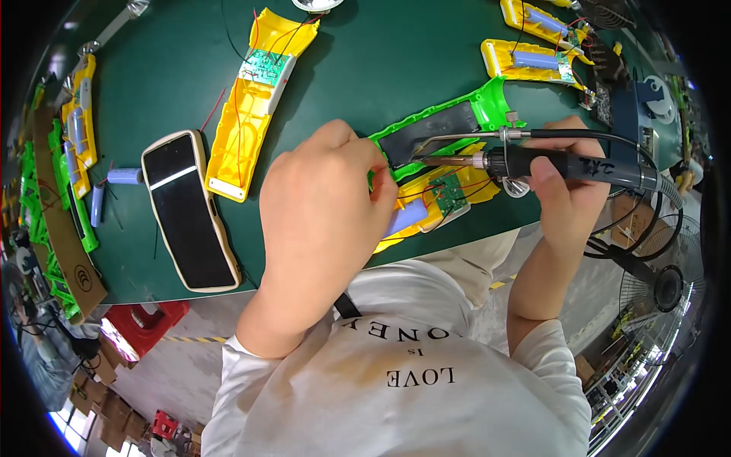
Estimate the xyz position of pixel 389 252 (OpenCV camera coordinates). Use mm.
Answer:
(31, 26, 227)

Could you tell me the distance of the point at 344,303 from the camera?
0.33m

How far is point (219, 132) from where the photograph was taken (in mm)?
157

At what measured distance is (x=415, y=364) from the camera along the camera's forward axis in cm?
19.2

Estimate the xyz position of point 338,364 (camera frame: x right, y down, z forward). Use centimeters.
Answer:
(-1.8, 13.1, 19.8)

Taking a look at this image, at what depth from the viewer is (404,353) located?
21.2 cm

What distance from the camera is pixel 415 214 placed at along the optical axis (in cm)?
18.4

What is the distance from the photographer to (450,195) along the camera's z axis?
0.19 meters

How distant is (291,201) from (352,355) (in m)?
0.17

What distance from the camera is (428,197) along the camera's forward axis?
18.6 cm

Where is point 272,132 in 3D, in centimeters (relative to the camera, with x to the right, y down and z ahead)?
(-6.9, -7.6, 17.4)

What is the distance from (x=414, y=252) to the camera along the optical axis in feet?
0.76

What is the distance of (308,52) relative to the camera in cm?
14.7
